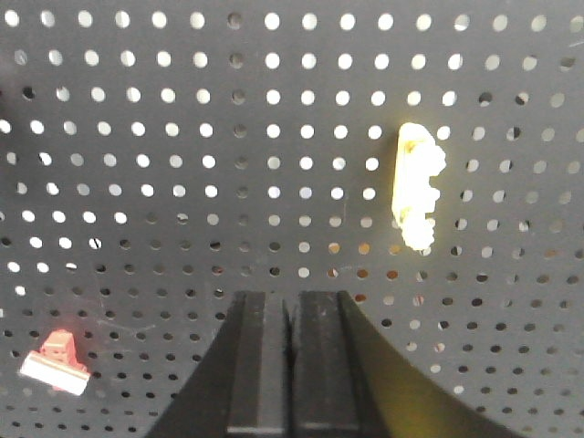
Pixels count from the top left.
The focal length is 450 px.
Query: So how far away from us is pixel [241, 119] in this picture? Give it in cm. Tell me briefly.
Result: Roughly 21.6 centimeters.
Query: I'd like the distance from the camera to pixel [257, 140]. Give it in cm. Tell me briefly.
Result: Around 22.0 centimeters.
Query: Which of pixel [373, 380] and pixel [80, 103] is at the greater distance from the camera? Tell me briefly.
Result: Looks like pixel [80, 103].
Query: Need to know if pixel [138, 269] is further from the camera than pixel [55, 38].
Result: Yes
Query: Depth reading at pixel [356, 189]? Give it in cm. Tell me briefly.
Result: I'd say 22.9 centimeters.
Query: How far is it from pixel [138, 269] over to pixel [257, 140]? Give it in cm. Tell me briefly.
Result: The distance is about 10.3 centimeters.
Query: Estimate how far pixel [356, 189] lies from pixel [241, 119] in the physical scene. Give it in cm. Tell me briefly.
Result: 6.7 centimeters
